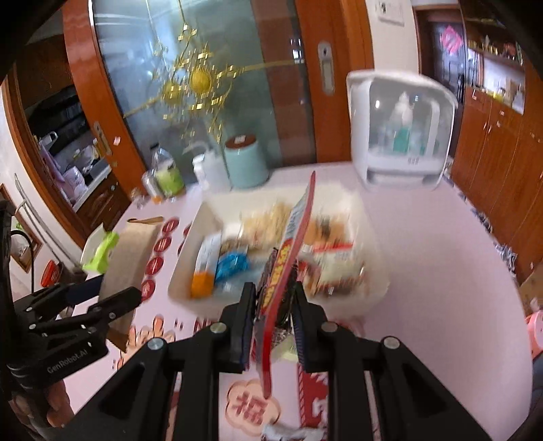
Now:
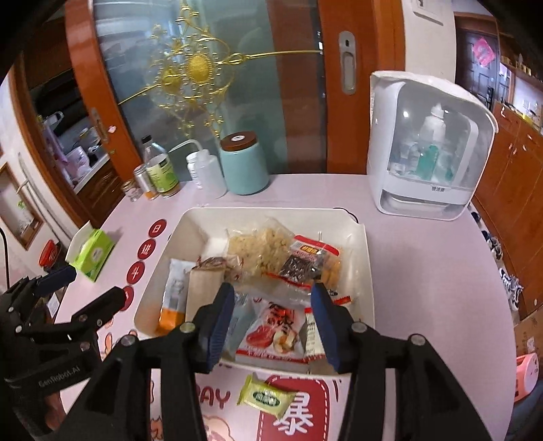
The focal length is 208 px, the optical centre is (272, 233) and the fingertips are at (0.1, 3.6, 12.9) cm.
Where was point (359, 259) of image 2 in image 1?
[358, 218]
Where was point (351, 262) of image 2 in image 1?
[352, 223]
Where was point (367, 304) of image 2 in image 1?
[372, 254]
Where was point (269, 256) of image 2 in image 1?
[282, 228]
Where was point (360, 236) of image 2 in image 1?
[356, 201]
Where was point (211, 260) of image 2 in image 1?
[228, 241]
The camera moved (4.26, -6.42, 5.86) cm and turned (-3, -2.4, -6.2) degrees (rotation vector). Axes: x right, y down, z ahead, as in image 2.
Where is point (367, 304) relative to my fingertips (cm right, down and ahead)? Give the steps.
Same point in image 1: (372, 254)
Lens distortion: too large to triangulate
Estimated depth ≈ 22.7 cm
Right of the camera ≈ 11.8 cm
Down from the camera ≈ 8.7 cm
Offset = (right, down, depth) − fingertips = (11.8, 8.7, 22.7) − (0.1, 3.6, 12.9) = (11.7, 5.1, 9.8) cm
Between the fingers? no
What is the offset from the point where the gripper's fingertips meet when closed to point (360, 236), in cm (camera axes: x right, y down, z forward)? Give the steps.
Same point in image 1: (356, 201)
Lens distortion: too large to triangulate
Estimated depth ≈ 29.4 cm
Right of the camera ≈ 13.4 cm
Down from the camera ≈ 0.5 cm
Offset = (right, down, depth) − fingertips = (13.4, 0.5, 29.4) − (0.1, 3.6, 12.9) = (13.3, -3.1, 16.5) cm
Between the fingers? no
